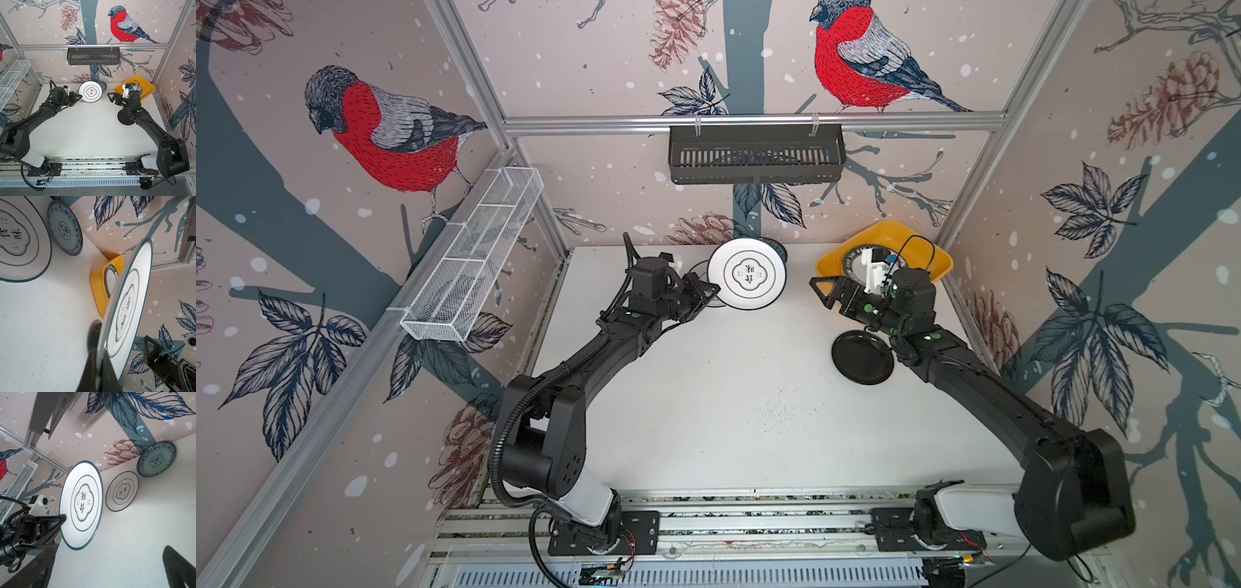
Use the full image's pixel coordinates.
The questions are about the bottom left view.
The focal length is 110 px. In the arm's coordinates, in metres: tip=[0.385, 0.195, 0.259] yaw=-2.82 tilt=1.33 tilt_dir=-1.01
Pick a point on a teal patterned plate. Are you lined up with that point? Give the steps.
Teal patterned plate: pixel (156, 459)
Where the gripper would land, going straight down: (191, 578)
Offset right in the picture: about 0.045 m, after correcting for the viewing angle (in raw pixels, the point is left of the landing spot)
Offset up in the picture: about 0.340 m
Picture right, in the arm's axes = (cos(yaw), sin(yaw)) = (cos(-2.82), sin(-2.82)) = (-0.949, -0.316)
Picture up, in the arm's axes = (-sin(yaw), cos(yaw)) = (0.316, -0.949)
Move = offset right * picture right + offset up * picture up = 0.045 * (-0.949, -0.316) + 0.340 * (0.316, -0.949) = (0.065, -0.337) m
Target = tip + move = (0.385, 0.195) + (0.065, -0.337) = (0.450, -0.142) m
Distance to move = sqrt(0.065^2 + (-0.337)^2) = 0.343 m
Lined up (within 0.02 m)? 0.343 >= 0.02, so no
